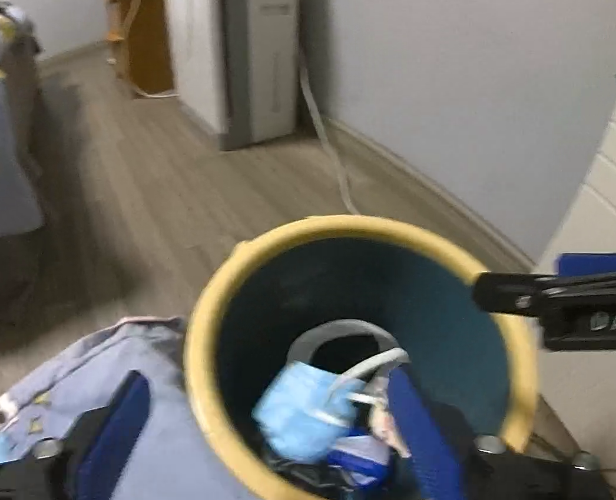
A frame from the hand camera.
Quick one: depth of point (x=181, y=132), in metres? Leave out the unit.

1.021

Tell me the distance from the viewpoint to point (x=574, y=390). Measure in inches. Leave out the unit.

16.2

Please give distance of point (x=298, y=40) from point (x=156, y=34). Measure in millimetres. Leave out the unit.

638

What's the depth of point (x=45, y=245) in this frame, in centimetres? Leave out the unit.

64.7

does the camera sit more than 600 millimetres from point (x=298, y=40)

yes

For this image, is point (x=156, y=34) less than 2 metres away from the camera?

yes

